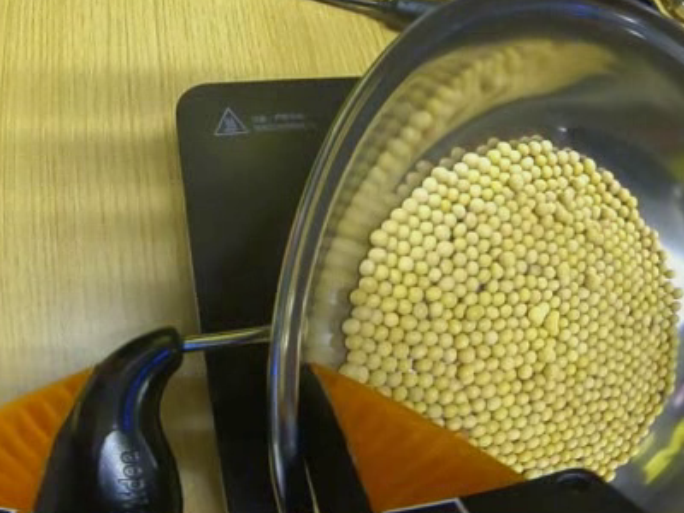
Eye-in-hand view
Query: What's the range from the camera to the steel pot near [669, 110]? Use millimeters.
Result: 205 mm.
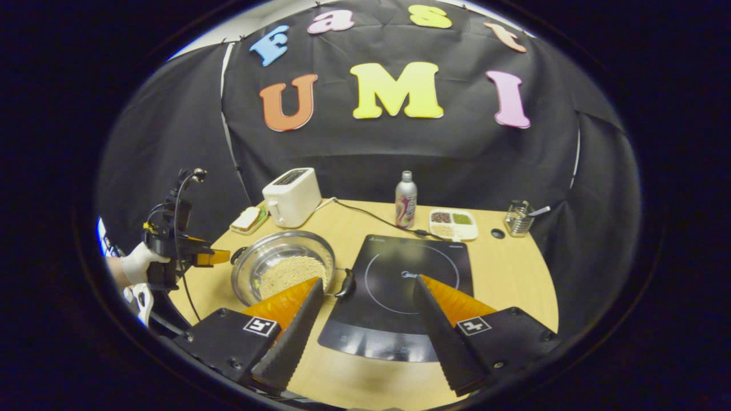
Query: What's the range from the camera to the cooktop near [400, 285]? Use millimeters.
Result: 344 mm.
